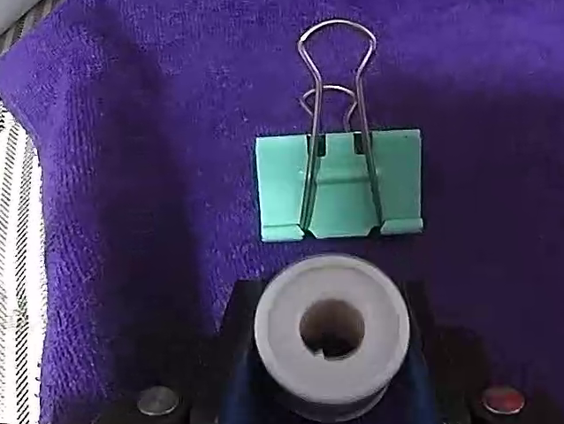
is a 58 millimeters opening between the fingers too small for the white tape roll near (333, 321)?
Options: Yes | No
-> No
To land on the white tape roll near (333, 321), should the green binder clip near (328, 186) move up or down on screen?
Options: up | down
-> down
